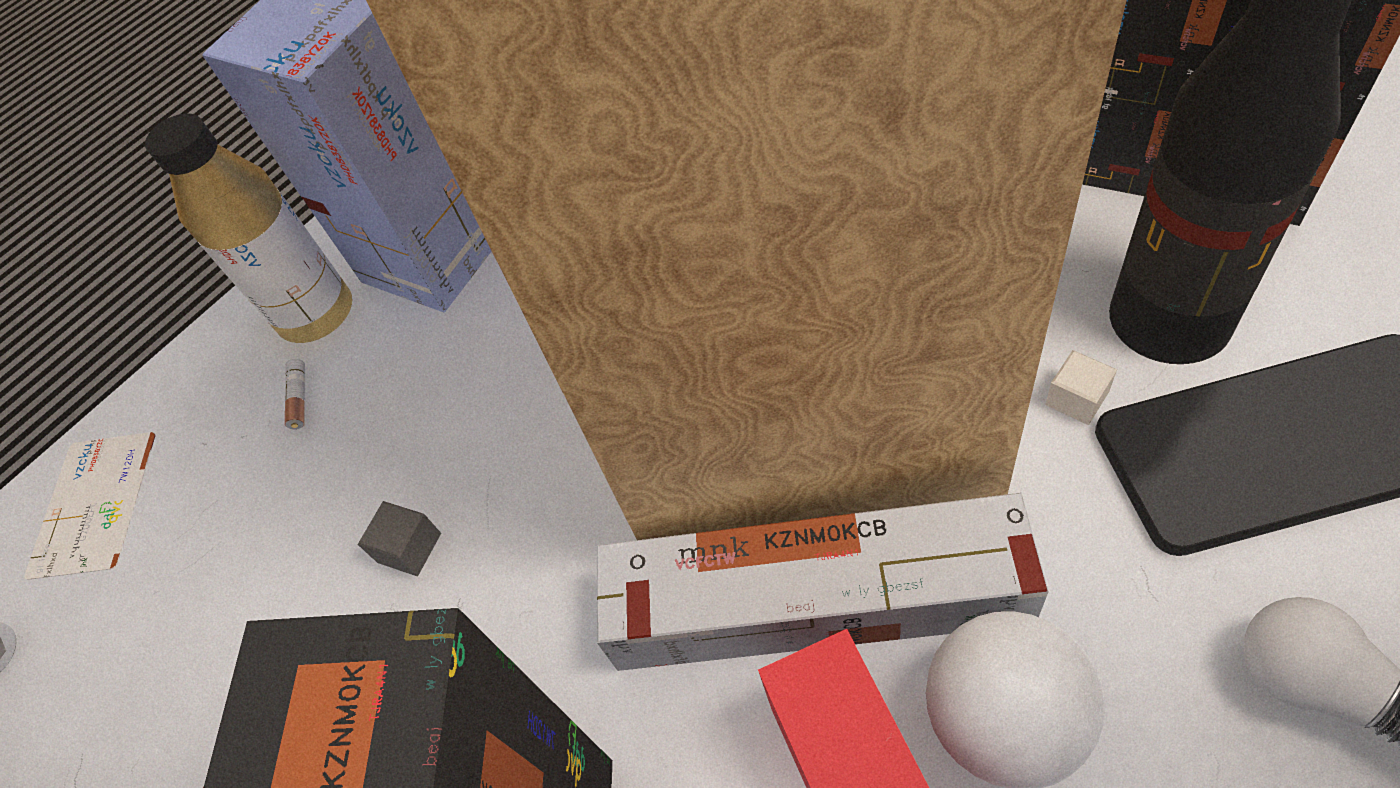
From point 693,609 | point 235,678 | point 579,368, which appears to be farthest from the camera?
point 693,609

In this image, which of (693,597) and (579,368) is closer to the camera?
(579,368)

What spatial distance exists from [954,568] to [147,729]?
1.273 feet

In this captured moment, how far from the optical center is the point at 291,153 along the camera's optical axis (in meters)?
0.505

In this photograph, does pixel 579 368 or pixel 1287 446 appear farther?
pixel 1287 446

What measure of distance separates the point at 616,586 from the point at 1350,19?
40.6 centimetres

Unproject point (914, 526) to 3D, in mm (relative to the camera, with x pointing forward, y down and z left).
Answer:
(418, 57, -93)

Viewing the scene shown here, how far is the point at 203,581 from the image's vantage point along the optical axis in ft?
1.662

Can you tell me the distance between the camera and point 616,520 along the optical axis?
1.603ft

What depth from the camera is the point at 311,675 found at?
26.3 centimetres

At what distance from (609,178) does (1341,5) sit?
26.7 centimetres

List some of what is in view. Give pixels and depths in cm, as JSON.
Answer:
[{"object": "block", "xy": [400, 538], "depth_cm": 47.3}, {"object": "cube", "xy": [1080, 387], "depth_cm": 46.3}]

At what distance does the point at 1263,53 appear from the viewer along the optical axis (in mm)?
353

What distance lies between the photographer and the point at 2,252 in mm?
1865

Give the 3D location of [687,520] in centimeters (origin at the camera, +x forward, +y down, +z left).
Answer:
(43.5, 5.7, 0.6)

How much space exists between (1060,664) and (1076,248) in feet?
0.872

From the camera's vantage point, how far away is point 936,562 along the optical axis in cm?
40.8

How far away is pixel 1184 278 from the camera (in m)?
0.438
